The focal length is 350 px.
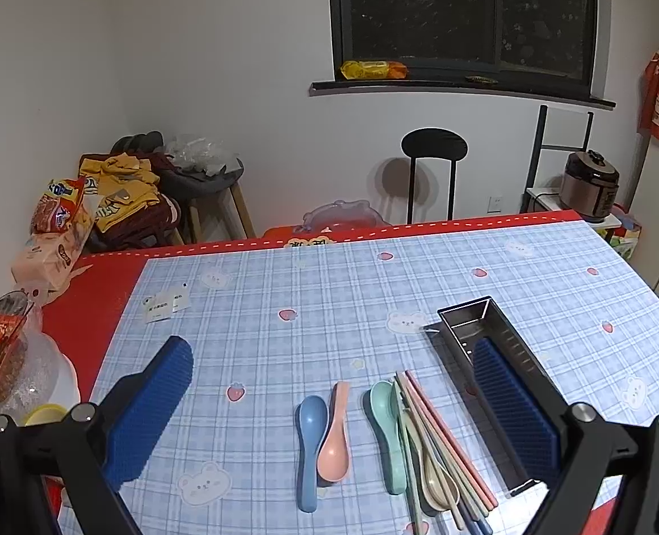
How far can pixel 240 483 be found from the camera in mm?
345

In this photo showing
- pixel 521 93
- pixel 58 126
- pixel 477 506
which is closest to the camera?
pixel 477 506

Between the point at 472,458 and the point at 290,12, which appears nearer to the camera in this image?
the point at 472,458

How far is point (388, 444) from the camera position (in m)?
0.373

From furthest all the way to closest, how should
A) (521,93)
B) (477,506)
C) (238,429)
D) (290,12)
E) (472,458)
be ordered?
(521,93) → (290,12) → (238,429) → (472,458) → (477,506)

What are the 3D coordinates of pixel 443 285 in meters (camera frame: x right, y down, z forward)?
(0.201, 0.033, 0.595)

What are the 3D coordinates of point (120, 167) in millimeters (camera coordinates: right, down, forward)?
(-651, -298, 912)

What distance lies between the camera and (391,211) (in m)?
1.560

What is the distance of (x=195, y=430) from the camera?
39.9 cm

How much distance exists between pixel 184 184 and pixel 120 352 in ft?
2.261

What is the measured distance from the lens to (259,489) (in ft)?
1.114

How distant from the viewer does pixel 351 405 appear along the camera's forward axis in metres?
0.428

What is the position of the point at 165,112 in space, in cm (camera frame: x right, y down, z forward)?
(-65.2, -60.2, 117.3)

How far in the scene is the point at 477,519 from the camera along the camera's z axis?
28.6cm

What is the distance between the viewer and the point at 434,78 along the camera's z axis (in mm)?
1224

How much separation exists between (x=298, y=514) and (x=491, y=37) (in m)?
1.722

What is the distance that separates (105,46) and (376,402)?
1.422m

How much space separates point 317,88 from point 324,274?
86.8 cm

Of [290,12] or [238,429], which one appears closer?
[238,429]

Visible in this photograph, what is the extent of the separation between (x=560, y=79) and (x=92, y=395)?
212.3 cm

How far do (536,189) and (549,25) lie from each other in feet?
2.823

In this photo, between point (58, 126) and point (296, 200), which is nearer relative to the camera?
point (58, 126)

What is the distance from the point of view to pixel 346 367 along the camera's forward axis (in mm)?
477
